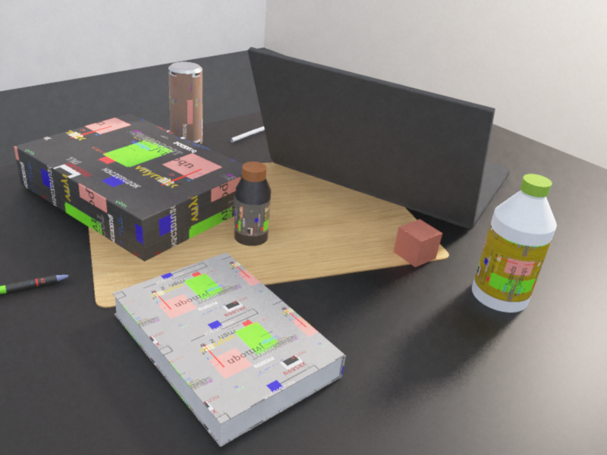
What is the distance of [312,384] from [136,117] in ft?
1.856

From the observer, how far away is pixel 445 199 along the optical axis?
829 millimetres

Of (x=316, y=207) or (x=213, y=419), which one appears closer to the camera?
(x=213, y=419)

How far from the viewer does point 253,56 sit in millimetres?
814

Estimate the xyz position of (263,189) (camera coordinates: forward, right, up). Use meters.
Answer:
(0.727, -0.049, 0.047)

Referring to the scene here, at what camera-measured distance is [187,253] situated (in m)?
0.734

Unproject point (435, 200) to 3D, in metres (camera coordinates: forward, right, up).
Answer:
(0.842, 0.187, 0.038)

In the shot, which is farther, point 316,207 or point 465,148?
point 316,207

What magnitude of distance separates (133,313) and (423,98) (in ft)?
1.366

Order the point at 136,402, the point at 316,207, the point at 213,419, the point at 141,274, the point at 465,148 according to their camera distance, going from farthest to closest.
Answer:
the point at 316,207 > the point at 465,148 > the point at 141,274 > the point at 136,402 > the point at 213,419

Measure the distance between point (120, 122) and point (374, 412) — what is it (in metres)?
0.604

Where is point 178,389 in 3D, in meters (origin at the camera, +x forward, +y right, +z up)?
(0.542, -0.114, -0.148)

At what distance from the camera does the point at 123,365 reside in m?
0.568

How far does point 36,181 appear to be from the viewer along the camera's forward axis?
80.8 centimetres

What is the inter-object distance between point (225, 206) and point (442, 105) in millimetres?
308

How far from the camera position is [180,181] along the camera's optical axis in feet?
2.513

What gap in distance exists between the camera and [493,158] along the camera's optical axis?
3.536 feet

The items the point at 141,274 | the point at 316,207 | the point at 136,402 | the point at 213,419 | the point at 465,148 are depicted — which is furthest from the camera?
the point at 316,207

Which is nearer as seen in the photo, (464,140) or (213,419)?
(213,419)

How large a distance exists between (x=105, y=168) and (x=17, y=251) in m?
0.151

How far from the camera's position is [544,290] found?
0.738 m

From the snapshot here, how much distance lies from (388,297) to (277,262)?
143 millimetres

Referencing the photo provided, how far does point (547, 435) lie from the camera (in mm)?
541
